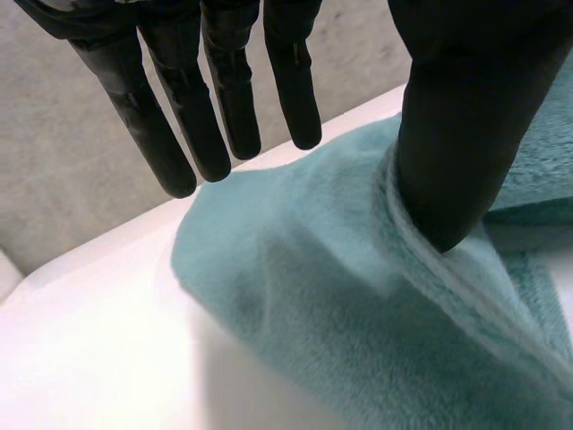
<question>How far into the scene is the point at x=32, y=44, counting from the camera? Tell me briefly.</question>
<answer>Depth: 51.9 cm.</answer>
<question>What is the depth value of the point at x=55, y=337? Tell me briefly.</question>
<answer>Estimated at 33.0 cm.</answer>
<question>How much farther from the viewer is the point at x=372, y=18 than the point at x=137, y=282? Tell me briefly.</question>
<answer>It's 29.9 cm deeper.</answer>
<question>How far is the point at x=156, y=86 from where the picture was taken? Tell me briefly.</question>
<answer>Roughly 58.2 cm from the viewpoint.</answer>
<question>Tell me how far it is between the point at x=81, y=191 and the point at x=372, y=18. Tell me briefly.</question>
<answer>Just about 61.2 cm.</answer>
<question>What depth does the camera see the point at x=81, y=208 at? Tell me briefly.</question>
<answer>About 60.1 cm.</answer>
